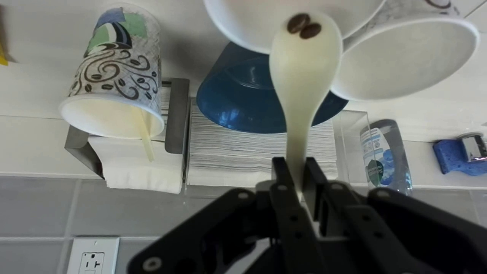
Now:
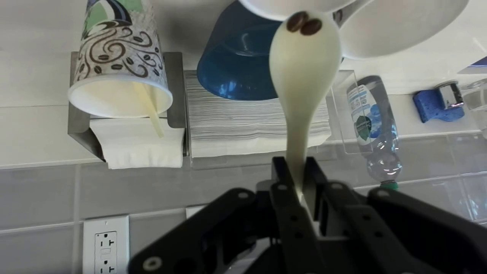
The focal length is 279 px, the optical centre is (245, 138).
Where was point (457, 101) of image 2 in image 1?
[482, 155]
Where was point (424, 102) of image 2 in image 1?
[445, 152]
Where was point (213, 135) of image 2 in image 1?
[212, 164]
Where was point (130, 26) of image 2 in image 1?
[129, 50]
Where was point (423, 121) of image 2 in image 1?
[443, 172]
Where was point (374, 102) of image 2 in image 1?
[388, 147]
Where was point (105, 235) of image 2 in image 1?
[92, 255]
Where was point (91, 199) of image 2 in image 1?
[85, 216]
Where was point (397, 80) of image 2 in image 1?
[415, 126]
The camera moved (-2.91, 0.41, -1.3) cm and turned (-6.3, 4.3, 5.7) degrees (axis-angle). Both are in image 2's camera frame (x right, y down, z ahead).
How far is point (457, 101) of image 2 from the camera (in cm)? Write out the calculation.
Same point in image 1: (482, 155)
Lens distortion: small
Corrected for the turn = (482, 155) rotated by (6.3, -4.3, -5.7) degrees = (448, 103)
Parallax in x = 448 - 457 = -9 px, too small to triangulate
Depth ≈ 60.2 cm
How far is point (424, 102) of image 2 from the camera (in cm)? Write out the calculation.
Same point in image 1: (445, 152)
Lens distortion: small
Corrected for the turn = (445, 152) rotated by (6.3, -4.3, -5.7) degrees = (415, 103)
Parallax in x = 415 - 424 = -9 px, too small to triangulate
Depth ≈ 63.2 cm
